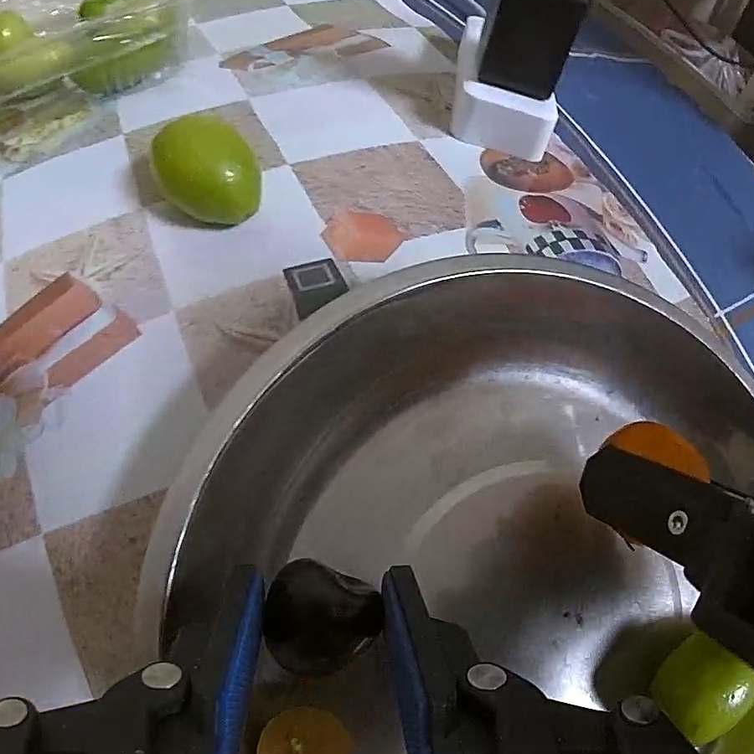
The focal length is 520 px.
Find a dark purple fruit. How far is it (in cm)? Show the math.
Pixel: (323, 615)
Opposite edges: (265, 599), (367, 644)
Size in the image = sqrt((367 - 265)^2 + (644 - 599)^2) = 111 px
True size ≈ 2.6 cm
Distance = focal length * true size / size in the image = 520 * 2.6 / 111 = 12.2 cm
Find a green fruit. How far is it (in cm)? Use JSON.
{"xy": [207, 173], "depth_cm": 16.7}
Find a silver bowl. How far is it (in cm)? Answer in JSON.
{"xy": [426, 426], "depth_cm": 16.3}
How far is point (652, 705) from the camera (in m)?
0.06
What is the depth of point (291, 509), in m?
0.15
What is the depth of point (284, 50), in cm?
24.1
